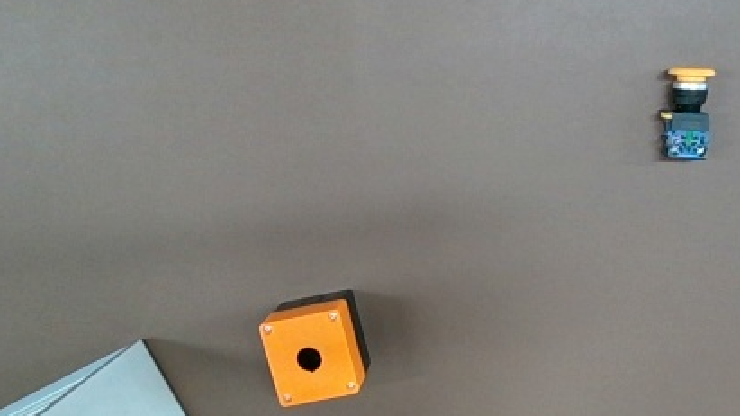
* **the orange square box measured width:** 3.2 inches
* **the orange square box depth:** 23.3 inches
